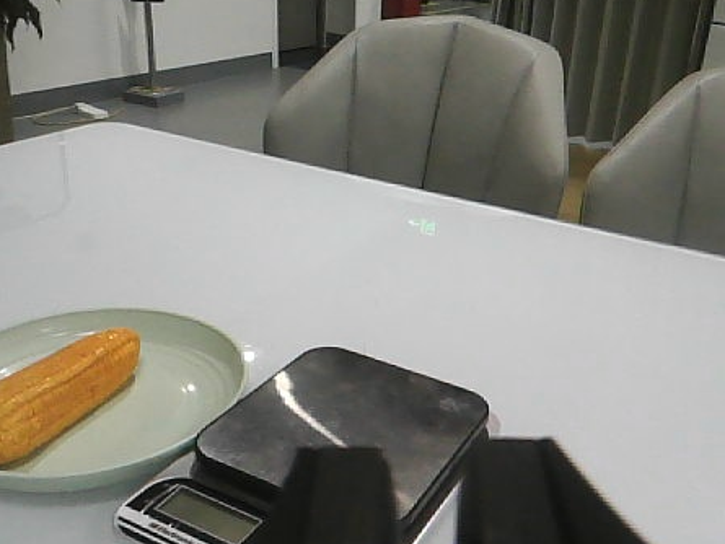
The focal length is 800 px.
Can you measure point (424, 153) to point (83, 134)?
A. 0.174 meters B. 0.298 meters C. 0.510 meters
C.

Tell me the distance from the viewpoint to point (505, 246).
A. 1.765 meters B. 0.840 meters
B.

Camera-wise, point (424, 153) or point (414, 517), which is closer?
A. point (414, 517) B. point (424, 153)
A.

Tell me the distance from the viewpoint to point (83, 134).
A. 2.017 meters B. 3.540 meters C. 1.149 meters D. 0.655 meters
C.

